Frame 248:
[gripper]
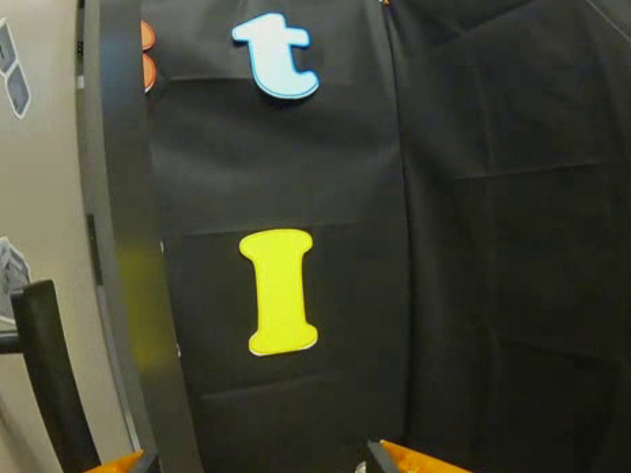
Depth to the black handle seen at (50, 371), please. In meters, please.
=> 0.121 m
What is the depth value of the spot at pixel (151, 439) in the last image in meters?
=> 0.342 m
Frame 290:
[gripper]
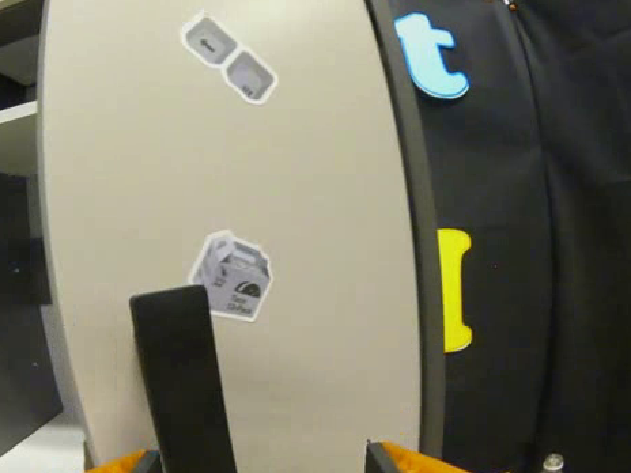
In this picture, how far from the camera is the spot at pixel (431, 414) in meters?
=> 0.333 m
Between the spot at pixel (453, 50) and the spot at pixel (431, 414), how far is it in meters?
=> 1.063 m
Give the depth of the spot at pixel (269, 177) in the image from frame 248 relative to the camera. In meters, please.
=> 1.019 m
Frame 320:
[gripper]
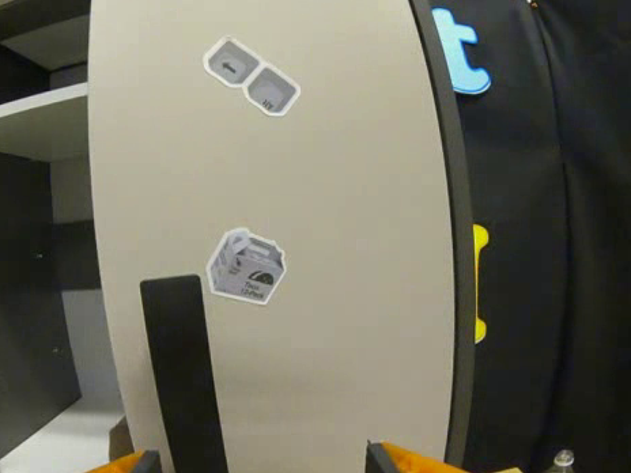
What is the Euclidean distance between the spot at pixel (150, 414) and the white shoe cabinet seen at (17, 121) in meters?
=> 0.355 m
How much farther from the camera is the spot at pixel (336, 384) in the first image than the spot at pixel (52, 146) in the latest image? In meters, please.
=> 0.594 m
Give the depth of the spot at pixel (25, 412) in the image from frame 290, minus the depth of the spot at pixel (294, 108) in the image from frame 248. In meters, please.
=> -0.570 m
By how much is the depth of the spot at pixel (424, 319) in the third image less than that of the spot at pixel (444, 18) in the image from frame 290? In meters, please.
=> 0.718 m
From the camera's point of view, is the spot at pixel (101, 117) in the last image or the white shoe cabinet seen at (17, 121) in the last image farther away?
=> The white shoe cabinet seen at (17, 121) in the last image
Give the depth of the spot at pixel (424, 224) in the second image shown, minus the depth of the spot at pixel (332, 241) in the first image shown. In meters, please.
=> -0.746 m
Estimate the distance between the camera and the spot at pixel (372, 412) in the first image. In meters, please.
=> 1.143 m
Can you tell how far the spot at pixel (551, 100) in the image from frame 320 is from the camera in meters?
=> 1.066 m
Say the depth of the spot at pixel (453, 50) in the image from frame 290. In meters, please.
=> 1.045 m
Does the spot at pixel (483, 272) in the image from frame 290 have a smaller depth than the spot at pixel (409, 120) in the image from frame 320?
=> No
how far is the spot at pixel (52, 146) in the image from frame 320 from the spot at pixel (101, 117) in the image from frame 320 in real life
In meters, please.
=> 0.280 m
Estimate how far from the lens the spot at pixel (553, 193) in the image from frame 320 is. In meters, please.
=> 1.064 m
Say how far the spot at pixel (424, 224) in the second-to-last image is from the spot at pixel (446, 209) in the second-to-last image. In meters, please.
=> 0.719 m
